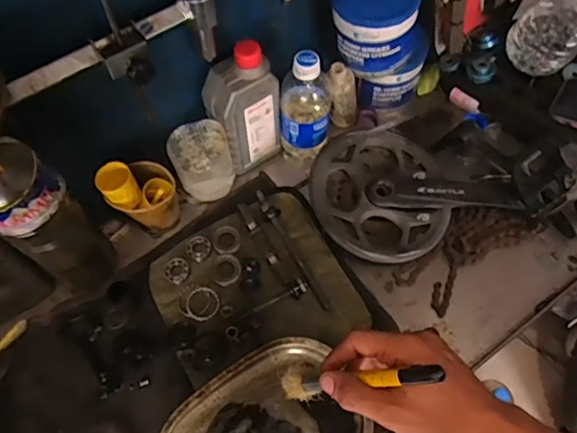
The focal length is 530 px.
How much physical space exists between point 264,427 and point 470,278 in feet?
0.949

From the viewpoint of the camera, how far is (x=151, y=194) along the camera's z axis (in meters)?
0.628

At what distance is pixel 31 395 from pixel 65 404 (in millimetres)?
38

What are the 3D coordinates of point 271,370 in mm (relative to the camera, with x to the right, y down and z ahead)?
(-18, 162, 555)

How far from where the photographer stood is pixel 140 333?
613 mm

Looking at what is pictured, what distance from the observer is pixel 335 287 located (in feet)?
2.045

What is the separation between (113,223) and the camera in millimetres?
689

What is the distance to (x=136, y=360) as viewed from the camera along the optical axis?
1.959 feet

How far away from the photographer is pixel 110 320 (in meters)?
0.619

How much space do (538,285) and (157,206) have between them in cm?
44.7

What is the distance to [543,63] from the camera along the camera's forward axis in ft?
2.297

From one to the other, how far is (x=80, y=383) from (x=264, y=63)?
0.415 m

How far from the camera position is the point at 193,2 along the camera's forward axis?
1.676 feet

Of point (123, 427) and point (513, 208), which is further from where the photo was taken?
point (513, 208)

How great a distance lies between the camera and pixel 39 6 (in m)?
0.448

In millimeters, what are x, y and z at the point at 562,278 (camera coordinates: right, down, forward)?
(319, 72, 614)

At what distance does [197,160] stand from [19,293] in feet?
0.857

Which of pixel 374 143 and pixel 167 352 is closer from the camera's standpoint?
pixel 167 352

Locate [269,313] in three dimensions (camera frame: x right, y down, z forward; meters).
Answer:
(-0.022, 0.111, 0.603)

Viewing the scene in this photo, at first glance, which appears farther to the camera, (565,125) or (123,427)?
(565,125)

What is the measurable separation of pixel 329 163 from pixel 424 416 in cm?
34.3
